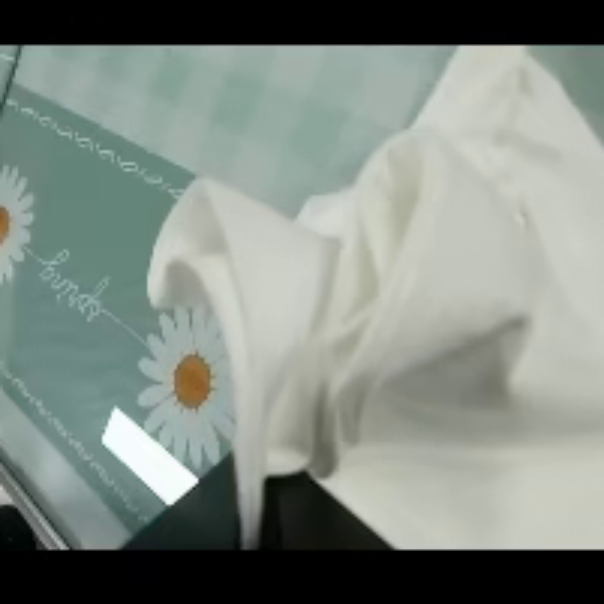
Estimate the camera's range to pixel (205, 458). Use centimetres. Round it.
47

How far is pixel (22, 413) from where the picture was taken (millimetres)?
609

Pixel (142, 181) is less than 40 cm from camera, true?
no

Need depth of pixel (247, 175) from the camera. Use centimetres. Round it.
49

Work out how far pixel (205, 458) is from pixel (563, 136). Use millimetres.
295

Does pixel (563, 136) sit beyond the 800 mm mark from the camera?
no

